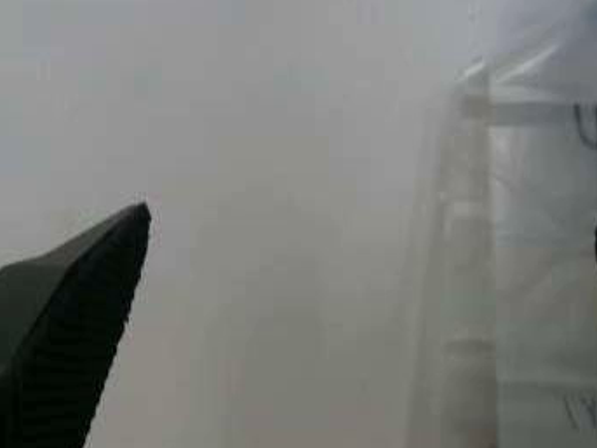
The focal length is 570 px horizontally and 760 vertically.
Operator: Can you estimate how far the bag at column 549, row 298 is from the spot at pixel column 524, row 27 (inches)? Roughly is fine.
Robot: A straight line from the spot at pixel column 524, row 27 to the bag at column 549, row 298 would be 7 in long.
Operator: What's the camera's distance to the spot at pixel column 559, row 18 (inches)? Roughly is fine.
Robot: The spot at pixel column 559, row 18 lies at roughly 17 in from the camera.
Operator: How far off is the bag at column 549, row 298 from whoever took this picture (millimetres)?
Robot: The camera is separated from the bag at column 549, row 298 by 453 mm.
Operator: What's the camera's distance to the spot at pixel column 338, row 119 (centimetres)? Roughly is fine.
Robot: Seen from the camera, the spot at pixel column 338, row 119 lies at a depth of 46 cm.
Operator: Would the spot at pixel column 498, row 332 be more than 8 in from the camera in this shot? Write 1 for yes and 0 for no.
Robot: 1
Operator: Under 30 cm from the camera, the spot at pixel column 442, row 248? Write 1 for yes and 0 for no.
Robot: 0
